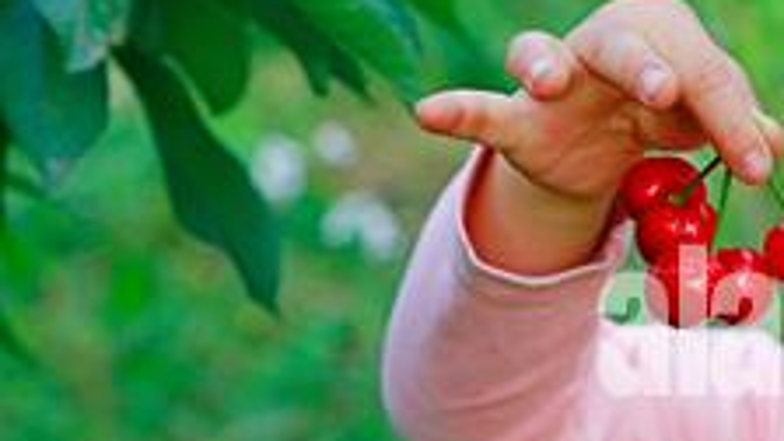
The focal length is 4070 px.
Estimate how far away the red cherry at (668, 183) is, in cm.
97.0
